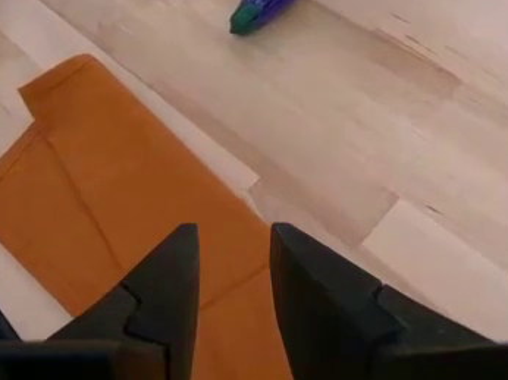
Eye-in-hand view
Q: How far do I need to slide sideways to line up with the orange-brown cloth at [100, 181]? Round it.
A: left by 8 cm
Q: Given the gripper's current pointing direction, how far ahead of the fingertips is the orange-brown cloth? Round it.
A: 23 cm
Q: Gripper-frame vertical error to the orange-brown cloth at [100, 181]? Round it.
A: down by 8 cm
